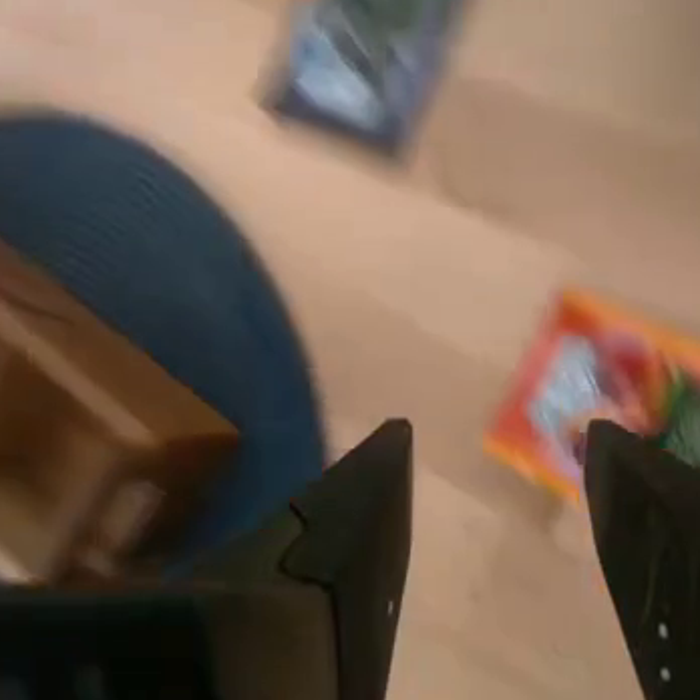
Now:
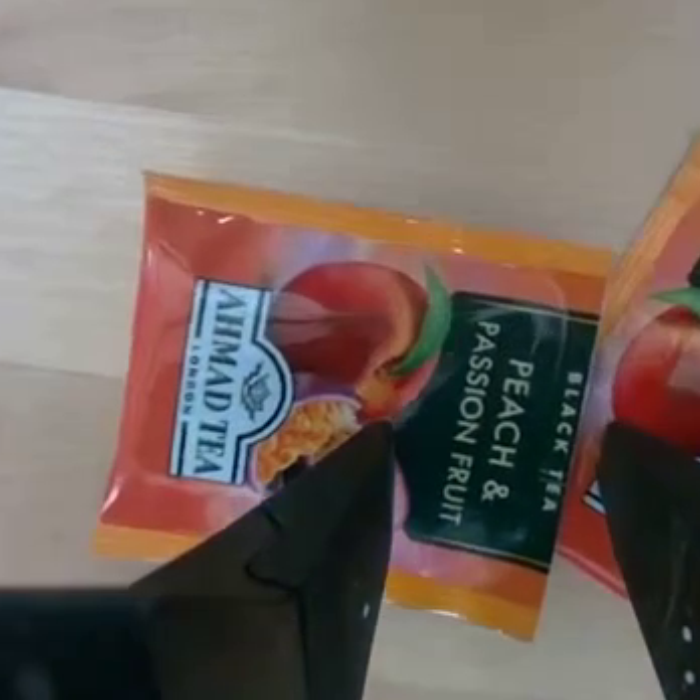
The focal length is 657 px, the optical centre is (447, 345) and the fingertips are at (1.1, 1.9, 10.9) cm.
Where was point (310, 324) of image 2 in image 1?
[612, 374]
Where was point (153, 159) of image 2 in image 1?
[565, 278]
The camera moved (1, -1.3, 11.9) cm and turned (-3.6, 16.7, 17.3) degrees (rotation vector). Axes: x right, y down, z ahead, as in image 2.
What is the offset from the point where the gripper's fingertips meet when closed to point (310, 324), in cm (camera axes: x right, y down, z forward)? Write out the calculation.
Same point in image 1: (612, 374)
Lens distortion: small
Without the rotation = (612, 374) rotated by (3.6, -16.7, -17.3) degrees = (415, 312)
Shift in x = 415 − 310 = 105 px
Pixels from centre = 415 − 447 = -32 px
Depth = (focal length × move right − pixels from centre × move ahead) / shift = (657 × 1 − (-32) × 11.9) / 105 = (657 − (-380.8)) / 105 = 1037.8 / 105 = 9.9 cm
Right of the camera = (x − centre x) × depth / focal length = (310 − 447) × 9.9 / 657 = -2.1 cm
Down from the camera = (y − centre y) × depth / focal length = (324 − 345) × 9.9 / 657 = -0.3 cm
From the fingertips = (right, down, depth) − fingertips = (-2.1, -0.3, 9.9) − (1.1, 1.9, 10.9) = (-3.2, -2.2, -1.0) cm
Between the fingers? no
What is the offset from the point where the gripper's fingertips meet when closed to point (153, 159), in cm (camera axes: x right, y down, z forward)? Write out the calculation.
Same point in image 1: (565, 278)
Lens distortion: small
Without the rotation = (565, 278) rotated by (3.6, -16.7, -17.3) degrees = (343, 233)
Shift in x = 343 − 153 = 190 px
Pixels from centre = 343 − 447 = -104 px
Depth = (focal length × move right − pixels from centre × move ahead) / shift = (657 × 1 − (-104) × 11.9) / 190 = (657 − (-1237.6)) / 190 = 1894.6 / 190 = 10.0 cm
Right of the camera = (x − centre x) × depth / focal length = (153 − 447) × 10.0 / 657 = -4.5 cm
Down from the camera = (y − centre y) × depth / focal length = (159 − 345) × 10.0 / 657 = -2.8 cm
From the fingertips = (right, down, depth) − fingertips = (-4.5, -2.8, 10.0) − (1.1, 1.9, 10.9) = (-5.6, -4.7, -0.9) cm
Between the fingers? no
